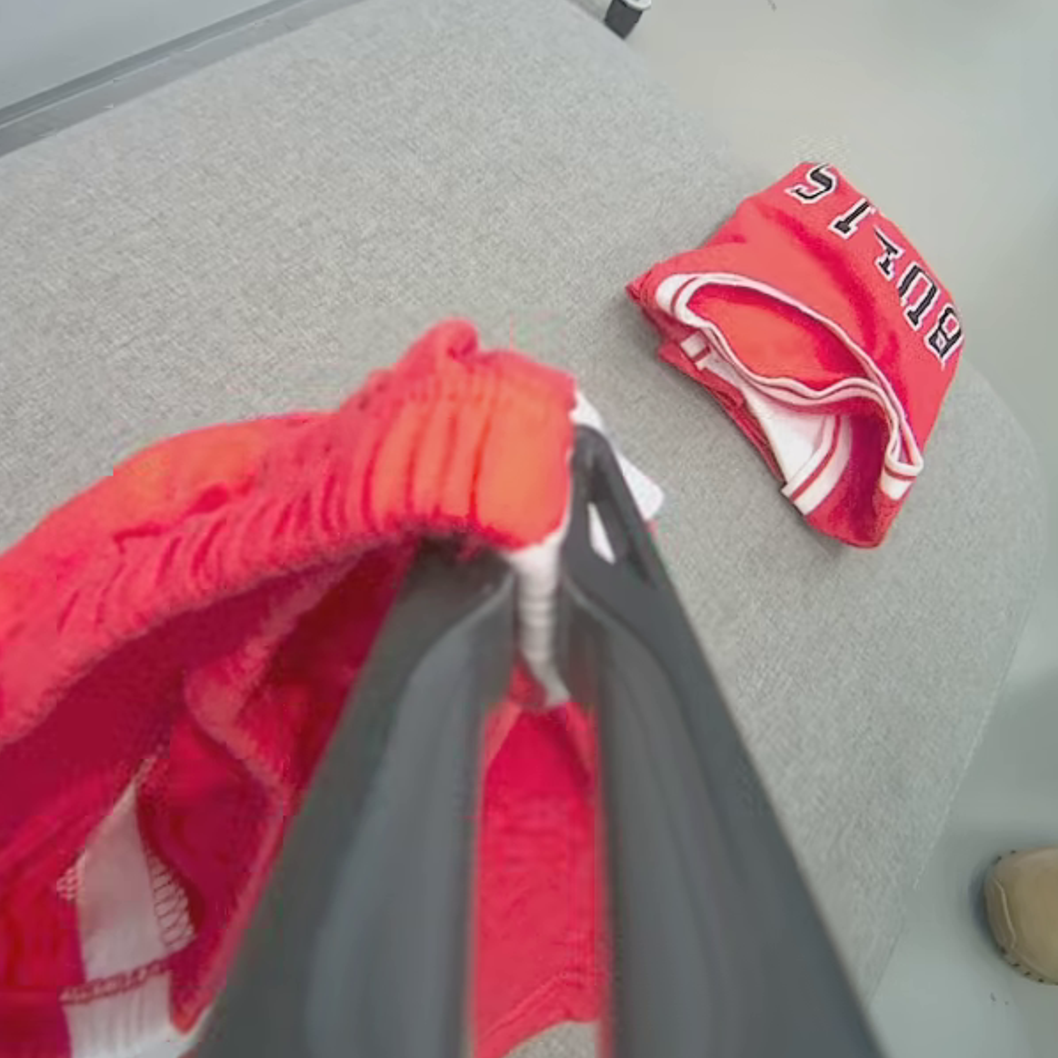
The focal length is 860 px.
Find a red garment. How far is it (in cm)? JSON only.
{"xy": [804, 315], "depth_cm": 43.0}
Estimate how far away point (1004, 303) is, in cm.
124.3
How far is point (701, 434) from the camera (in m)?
0.414
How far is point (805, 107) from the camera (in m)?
1.322
